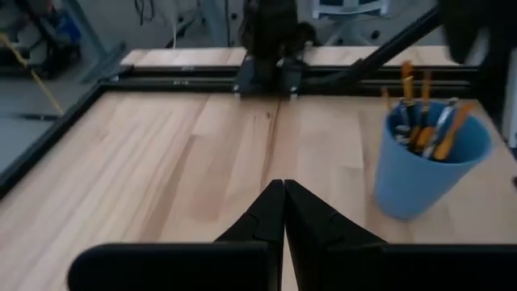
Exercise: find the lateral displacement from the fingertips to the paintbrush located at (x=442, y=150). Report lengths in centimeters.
Right by 13.1 centimeters.
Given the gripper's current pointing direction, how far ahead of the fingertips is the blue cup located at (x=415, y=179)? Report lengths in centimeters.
11.7 centimeters.
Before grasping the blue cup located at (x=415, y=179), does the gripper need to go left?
No.
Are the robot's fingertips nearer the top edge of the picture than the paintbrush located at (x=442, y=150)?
No.
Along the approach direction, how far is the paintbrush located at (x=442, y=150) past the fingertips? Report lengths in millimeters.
93 millimeters.
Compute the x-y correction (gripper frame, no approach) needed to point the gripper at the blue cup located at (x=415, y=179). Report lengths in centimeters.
Right by 13.1 centimeters / down by 5.2 centimeters.
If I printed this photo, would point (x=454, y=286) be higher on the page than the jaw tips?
No.
